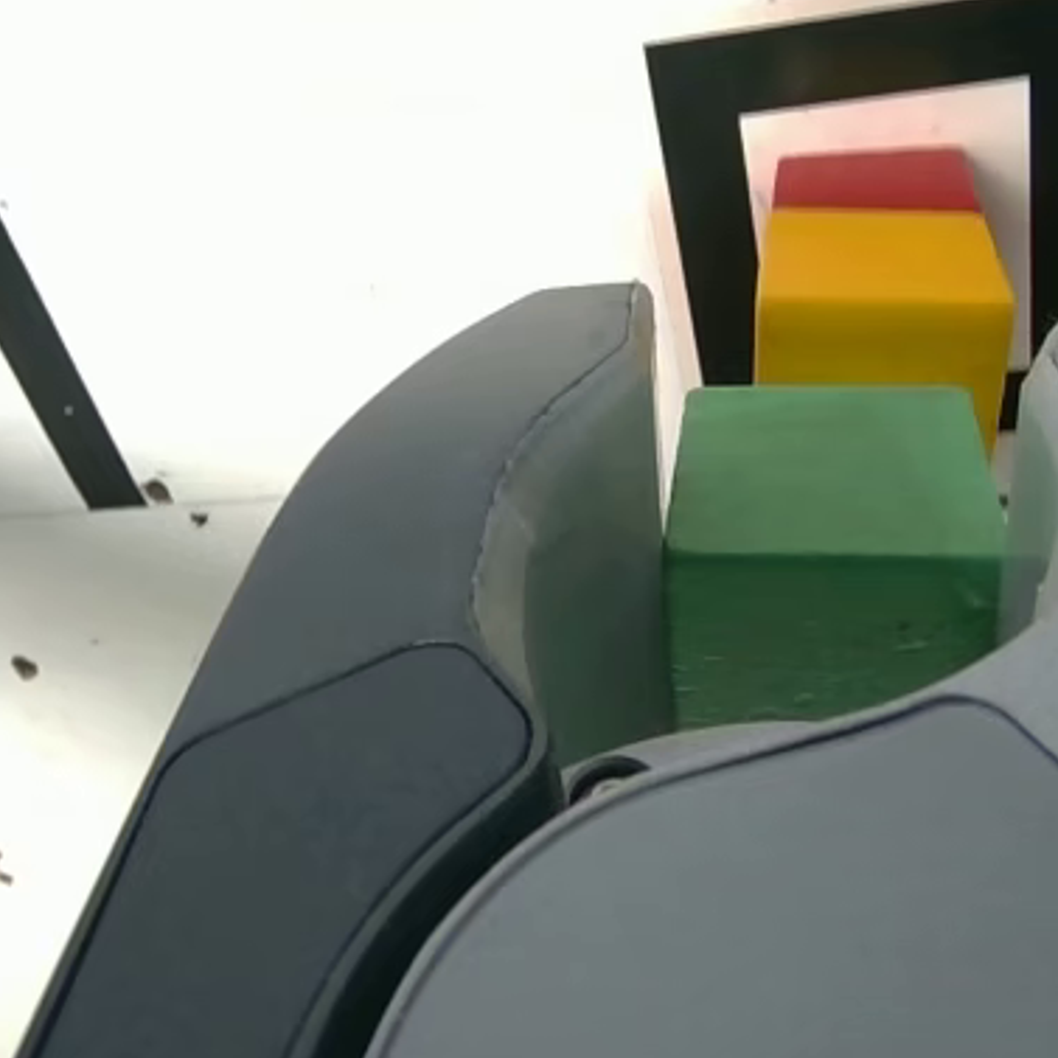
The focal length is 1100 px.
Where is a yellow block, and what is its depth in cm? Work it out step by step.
Position in the image: (874, 296)
Endpoints: (759, 310), (1008, 333)
Apparent size = √((1008 − 759)² + (333 − 310)²) = 250 px
Actual size ≈ 4.2 cm
Distance = focal length × actual size / apparent size = 1100 × 4.2 / 250 = 18.5 cm
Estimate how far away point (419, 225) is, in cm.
26.2
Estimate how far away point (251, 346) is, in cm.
28.6
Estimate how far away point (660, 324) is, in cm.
26.8
